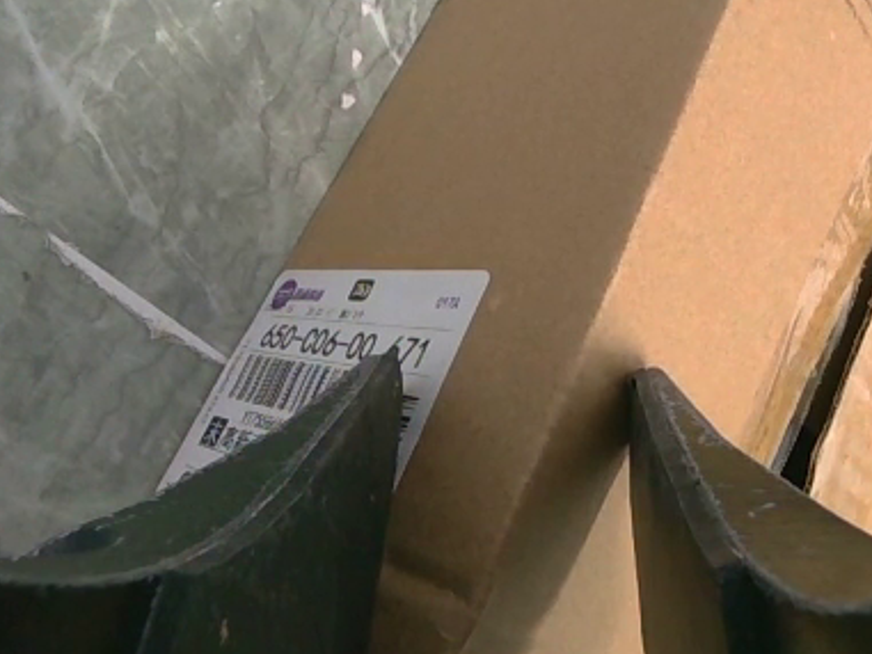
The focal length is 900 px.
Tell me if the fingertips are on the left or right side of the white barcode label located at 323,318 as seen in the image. Right
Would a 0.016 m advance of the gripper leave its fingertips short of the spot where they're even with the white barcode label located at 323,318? Yes
